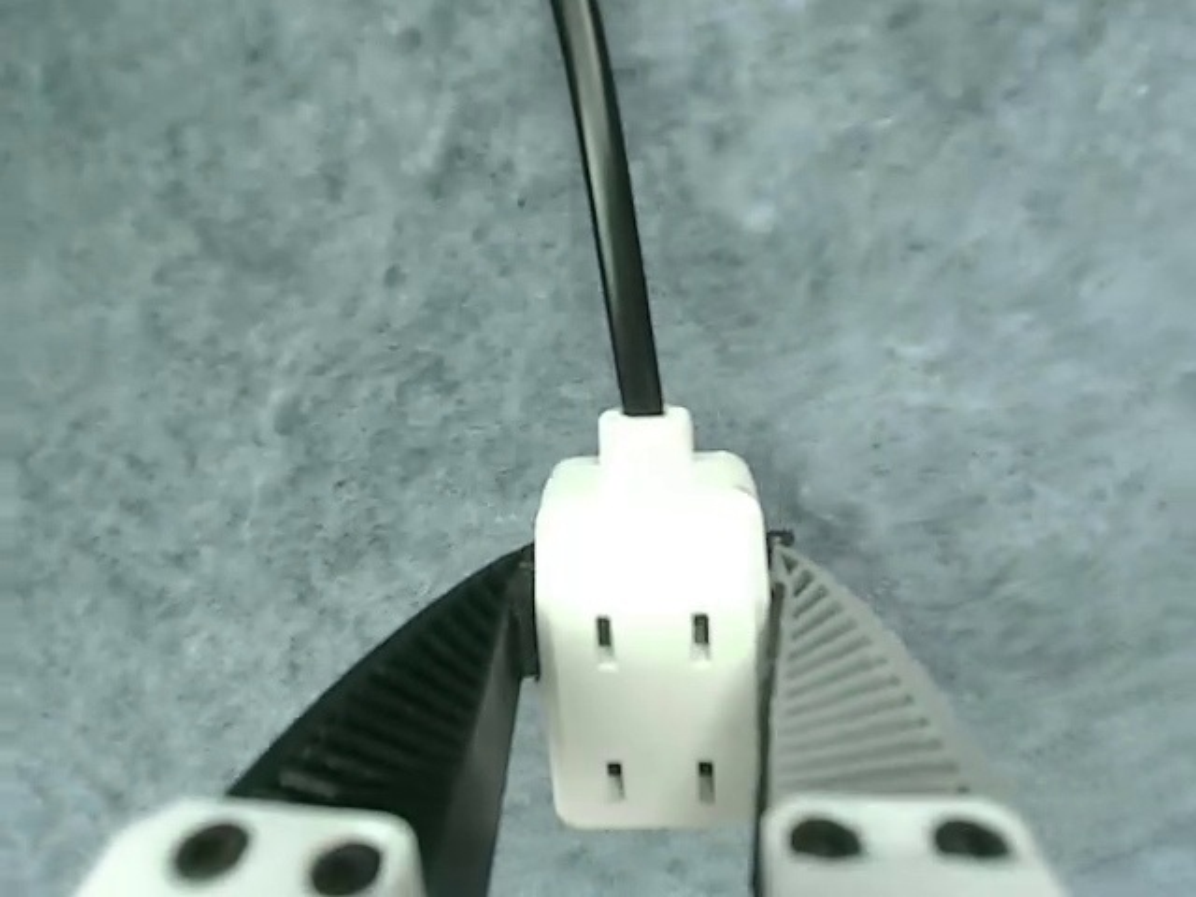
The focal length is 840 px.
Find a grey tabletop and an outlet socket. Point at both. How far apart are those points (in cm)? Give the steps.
Grey tabletop: at (227, 281), depth ~ 12.2 cm
Outlet socket: at (653, 654), depth ~ 10.9 cm
Offset in the image plane ~ 7.9 cm
Depth offset = 12.2 - 10.9 = 1.3 cm
Straight-line distance = sqrt(offset in the image plane**2 + depth offset**2) = sqrt(7.9**2 + 1.3**2) = 8.0 cm
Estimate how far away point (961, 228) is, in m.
0.11
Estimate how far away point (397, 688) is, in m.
0.10
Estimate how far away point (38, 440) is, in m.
0.14
